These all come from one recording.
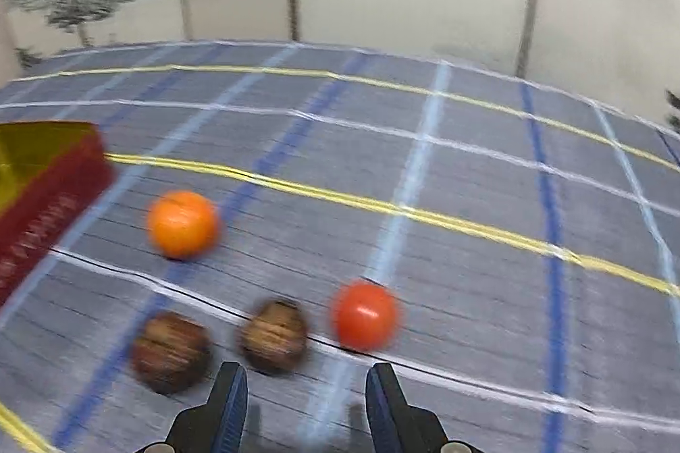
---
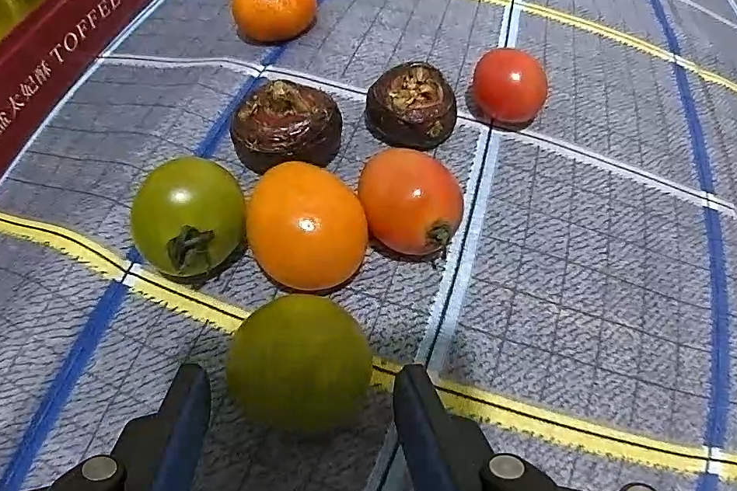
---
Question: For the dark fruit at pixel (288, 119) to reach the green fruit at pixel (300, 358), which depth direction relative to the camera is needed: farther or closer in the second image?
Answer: Closer

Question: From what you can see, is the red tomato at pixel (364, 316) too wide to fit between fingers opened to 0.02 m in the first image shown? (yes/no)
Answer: Yes

